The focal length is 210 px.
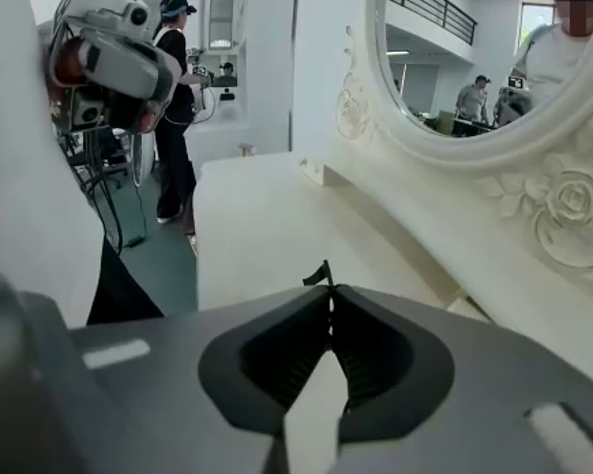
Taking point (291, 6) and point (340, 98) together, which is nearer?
point (340, 98)

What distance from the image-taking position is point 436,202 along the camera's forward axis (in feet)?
0.98

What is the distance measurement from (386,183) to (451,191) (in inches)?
4.77

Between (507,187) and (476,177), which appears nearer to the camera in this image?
(507,187)

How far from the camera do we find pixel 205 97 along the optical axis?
1.95 metres

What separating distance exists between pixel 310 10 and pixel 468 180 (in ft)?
3.31

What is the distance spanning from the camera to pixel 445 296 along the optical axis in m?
0.27

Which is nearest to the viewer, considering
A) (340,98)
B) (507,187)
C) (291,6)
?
(507,187)

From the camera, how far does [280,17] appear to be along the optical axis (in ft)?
2.33

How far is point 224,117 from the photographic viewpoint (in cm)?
129.2

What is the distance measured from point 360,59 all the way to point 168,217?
1.75m

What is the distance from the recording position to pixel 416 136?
0.31 meters

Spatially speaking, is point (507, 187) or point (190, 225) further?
point (190, 225)

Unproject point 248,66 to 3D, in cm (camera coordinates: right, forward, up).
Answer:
(-29.4, 85.9, 87.3)

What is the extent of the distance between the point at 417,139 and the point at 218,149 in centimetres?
109.9

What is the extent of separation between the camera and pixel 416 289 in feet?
0.94

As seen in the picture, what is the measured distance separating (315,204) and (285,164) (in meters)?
0.26

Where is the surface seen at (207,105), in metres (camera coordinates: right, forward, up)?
(-1.060, 1.983, 1.407)

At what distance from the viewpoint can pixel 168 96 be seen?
0.13 metres

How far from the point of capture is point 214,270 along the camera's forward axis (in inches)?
13.15

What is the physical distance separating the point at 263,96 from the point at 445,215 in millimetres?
1122

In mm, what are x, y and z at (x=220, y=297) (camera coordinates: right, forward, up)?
(-109, 300, -88)

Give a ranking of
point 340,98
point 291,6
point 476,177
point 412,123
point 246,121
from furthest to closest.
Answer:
point 246,121 > point 291,6 > point 340,98 > point 412,123 > point 476,177
